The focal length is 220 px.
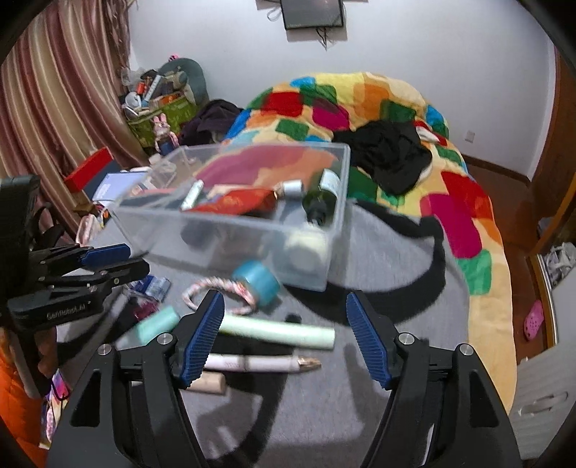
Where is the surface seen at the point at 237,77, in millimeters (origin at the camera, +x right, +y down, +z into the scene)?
(-363, -1284, 1401)

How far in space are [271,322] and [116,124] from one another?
202.9 cm

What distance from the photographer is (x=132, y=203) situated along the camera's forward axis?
0.24 metres

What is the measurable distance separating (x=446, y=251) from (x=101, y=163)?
1331mm

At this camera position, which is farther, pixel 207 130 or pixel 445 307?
pixel 207 130

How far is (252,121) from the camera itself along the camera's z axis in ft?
2.31

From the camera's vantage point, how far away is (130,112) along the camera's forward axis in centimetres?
134.4

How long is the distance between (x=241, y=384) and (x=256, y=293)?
0.07 m

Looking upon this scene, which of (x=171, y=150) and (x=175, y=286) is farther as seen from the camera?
(x=171, y=150)

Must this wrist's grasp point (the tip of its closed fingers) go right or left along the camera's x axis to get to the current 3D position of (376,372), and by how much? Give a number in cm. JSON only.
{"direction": "right", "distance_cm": 3.4}

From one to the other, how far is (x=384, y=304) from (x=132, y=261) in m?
0.23

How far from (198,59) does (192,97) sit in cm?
37.0

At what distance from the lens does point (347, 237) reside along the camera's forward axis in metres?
0.23

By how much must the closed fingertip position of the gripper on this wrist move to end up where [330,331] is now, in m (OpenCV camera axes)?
(0.033, 0.031, 0.020)

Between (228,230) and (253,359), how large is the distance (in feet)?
0.32

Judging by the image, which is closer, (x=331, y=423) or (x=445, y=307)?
(x=331, y=423)

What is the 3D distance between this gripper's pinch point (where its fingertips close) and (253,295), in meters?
0.05

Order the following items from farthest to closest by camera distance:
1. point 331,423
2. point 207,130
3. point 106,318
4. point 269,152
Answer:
point 207,130, point 269,152, point 106,318, point 331,423

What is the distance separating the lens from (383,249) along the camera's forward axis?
0.697 ft

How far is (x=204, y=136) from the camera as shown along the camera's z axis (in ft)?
2.95

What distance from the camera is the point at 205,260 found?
0.702 ft

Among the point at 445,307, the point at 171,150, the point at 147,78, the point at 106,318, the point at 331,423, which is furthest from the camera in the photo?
the point at 147,78

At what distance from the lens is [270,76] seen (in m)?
1.36

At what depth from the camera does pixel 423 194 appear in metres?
0.44

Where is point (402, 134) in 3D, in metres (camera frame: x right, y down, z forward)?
(0.373, -0.328, 0.570)

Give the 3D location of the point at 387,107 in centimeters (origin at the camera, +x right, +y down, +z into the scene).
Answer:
(37.3, -47.4, 63.5)

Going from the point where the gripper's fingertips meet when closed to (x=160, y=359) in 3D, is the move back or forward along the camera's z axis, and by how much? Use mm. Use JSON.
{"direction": "back", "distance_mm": 70}
